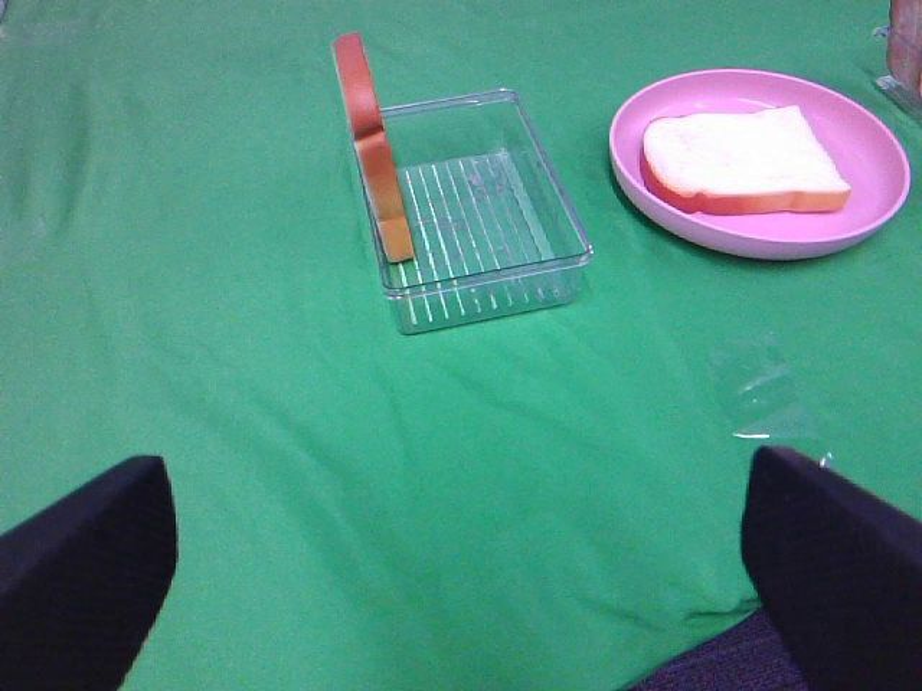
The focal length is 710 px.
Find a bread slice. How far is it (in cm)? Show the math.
Location: (759, 161)
Edge pixels: (641, 164), (830, 157)
Apparent span = √((830 - 641)² + (164 - 157)²) = 189 px
Physical span ≈ 13.4 cm
Depth = focal length · physical span / apparent span = 710 · 13.4 / 189 = 50.3 cm
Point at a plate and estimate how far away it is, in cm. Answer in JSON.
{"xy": [869, 157], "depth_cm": 54.1}
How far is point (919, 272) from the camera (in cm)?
48.2
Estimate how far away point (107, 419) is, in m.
0.426
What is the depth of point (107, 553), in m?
0.100
